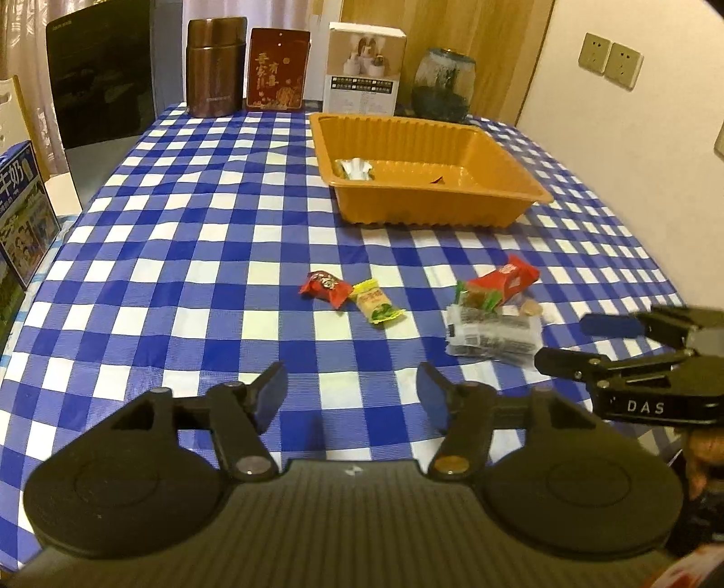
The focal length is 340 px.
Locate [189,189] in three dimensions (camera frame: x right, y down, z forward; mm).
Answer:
(-198, -116, 364)

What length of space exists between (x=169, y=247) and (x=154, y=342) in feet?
0.36

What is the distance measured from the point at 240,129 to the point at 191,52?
18.9 cm

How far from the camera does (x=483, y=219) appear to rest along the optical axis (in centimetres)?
37.8

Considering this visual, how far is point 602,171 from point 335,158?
0.56m

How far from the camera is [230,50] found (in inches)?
18.32

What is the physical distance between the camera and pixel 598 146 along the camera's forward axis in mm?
532

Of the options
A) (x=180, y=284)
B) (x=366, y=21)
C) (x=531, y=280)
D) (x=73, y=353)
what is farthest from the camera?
(x=366, y=21)

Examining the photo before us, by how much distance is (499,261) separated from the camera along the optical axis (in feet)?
1.16

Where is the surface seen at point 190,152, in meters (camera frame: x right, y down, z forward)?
(-0.242, -0.199, 0.433)

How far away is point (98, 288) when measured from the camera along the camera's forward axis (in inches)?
9.56

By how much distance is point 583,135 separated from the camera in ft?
1.86

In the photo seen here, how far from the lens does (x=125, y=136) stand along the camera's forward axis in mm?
668

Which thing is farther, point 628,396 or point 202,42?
point 202,42

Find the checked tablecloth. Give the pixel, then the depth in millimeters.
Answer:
(189, 253), 292 millimeters

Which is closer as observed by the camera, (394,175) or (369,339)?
(369,339)

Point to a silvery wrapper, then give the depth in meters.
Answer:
[355, 168], 0.404 meters

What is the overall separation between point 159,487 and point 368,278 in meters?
0.27

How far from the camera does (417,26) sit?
564mm
